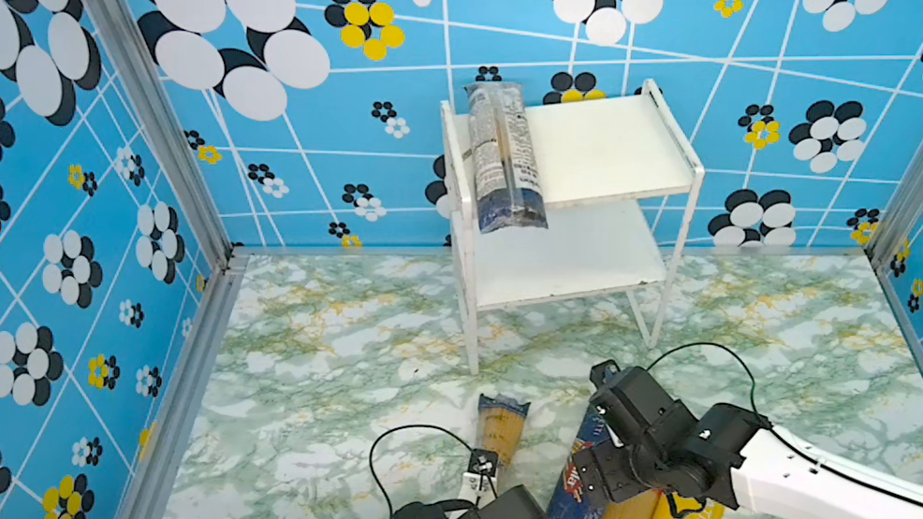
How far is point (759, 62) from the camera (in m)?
0.998
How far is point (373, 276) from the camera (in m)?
1.196
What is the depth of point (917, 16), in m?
0.937
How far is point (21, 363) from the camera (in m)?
0.783
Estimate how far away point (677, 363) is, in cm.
107.5
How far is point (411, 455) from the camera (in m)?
0.978
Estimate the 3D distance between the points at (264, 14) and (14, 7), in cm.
28.6
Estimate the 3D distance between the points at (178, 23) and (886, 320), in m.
1.167
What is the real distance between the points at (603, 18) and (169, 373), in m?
0.861
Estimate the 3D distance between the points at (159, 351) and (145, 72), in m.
0.427
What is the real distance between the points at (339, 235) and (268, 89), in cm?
30.4
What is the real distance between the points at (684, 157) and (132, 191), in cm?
77.7
